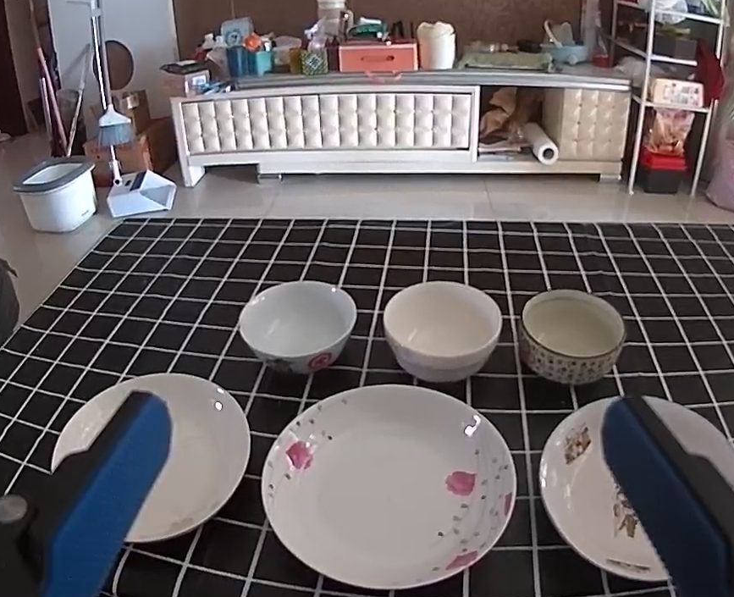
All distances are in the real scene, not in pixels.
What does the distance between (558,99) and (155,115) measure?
175.5cm

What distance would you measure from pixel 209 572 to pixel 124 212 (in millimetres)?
1726

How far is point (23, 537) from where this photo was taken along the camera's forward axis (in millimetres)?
66

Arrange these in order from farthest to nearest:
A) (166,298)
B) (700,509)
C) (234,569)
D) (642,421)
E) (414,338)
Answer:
(166,298), (414,338), (234,569), (642,421), (700,509)

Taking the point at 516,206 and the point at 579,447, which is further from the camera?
the point at 516,206

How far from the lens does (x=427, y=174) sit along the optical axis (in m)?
1.959

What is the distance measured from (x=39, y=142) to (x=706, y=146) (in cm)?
366.0

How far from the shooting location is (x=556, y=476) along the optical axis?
0.365 metres

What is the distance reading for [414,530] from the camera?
358 mm

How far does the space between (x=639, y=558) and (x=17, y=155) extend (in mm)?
3459

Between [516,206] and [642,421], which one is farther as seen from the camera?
[516,206]

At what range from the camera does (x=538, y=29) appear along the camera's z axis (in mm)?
1822

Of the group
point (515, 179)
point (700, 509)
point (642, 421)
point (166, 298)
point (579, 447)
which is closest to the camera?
point (700, 509)

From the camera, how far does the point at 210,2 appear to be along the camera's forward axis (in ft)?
6.133

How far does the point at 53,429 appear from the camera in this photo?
0.442 m

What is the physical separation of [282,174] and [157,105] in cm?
74.2

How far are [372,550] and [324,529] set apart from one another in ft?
0.129

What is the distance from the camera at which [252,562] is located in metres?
0.342

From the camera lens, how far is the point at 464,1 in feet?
5.871

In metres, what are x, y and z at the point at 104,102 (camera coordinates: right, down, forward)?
(-0.975, -0.696, 1.630)

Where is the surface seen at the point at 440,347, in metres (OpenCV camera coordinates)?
(0.073, 0.049, 0.511)

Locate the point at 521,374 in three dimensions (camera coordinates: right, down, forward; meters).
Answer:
(0.150, 0.077, 0.490)

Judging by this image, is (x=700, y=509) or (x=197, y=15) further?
(x=197, y=15)
